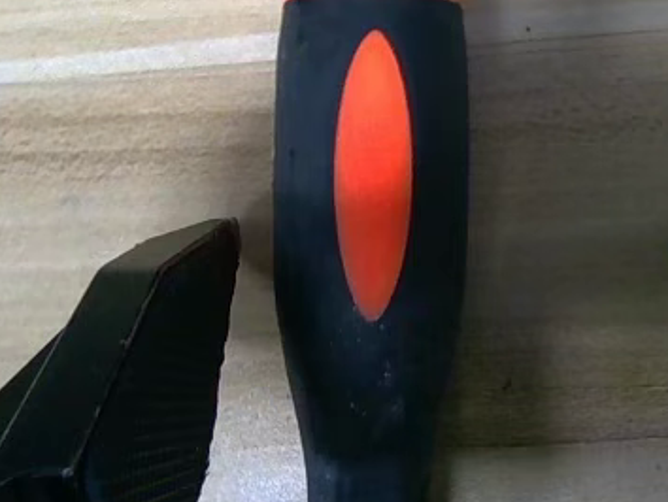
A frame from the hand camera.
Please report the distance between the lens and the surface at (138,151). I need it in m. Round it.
0.11 m or so.
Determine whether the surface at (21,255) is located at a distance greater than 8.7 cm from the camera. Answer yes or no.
Yes.
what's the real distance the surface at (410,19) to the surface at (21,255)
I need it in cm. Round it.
Roughly 7 cm.
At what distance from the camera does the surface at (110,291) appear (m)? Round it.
Its depth is about 0.08 m.
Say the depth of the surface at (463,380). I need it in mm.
Roughly 107 mm from the viewpoint.
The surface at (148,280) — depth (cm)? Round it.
Depth: 8 cm.
